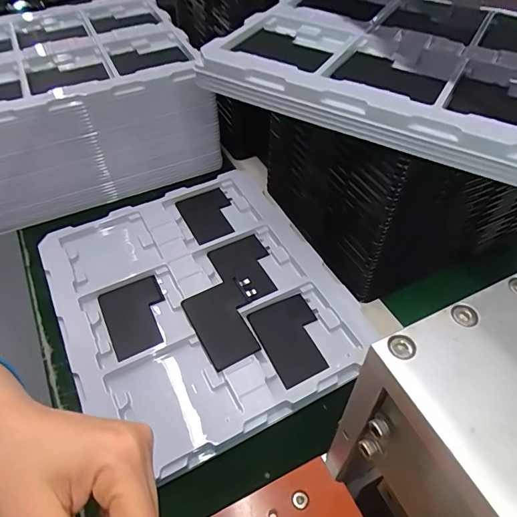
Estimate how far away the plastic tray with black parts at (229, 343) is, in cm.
45.6
